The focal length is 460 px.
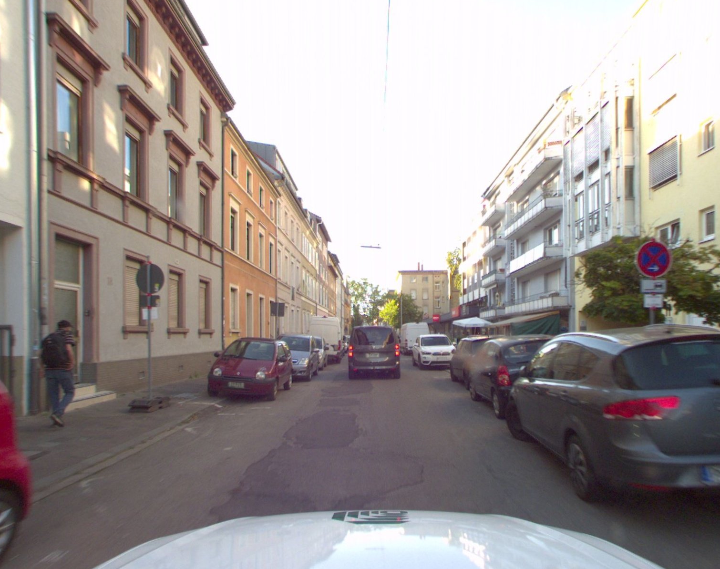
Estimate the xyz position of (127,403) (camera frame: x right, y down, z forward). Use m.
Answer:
(-4.99, 2.55, 9.80)

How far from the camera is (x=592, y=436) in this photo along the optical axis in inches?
153

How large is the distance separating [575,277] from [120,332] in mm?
11348

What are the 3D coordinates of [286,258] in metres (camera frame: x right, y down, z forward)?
(-5.21, -1.74, 33.44)

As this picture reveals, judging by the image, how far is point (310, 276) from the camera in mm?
45324

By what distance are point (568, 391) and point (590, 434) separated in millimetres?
560

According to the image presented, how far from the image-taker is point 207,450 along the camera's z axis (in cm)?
628

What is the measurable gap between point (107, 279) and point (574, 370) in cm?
1015

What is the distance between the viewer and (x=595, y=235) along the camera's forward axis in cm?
2085

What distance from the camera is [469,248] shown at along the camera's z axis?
77.3 m

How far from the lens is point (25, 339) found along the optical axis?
8151 millimetres

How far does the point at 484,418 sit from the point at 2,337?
28.8 feet

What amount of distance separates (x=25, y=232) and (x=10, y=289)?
1024mm

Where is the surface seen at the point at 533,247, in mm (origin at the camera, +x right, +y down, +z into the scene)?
(11629, -2372, 31238)

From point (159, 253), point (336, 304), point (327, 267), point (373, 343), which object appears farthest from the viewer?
point (336, 304)

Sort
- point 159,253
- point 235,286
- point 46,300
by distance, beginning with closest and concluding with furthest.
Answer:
point 46,300, point 159,253, point 235,286

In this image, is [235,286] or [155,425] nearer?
[155,425]

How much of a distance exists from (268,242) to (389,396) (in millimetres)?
17954

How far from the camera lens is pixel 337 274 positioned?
262 feet

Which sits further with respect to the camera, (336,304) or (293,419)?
(336,304)

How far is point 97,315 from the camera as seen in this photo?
406 inches

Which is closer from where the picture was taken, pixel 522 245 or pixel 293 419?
pixel 293 419

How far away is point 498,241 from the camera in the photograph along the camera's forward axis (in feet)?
122
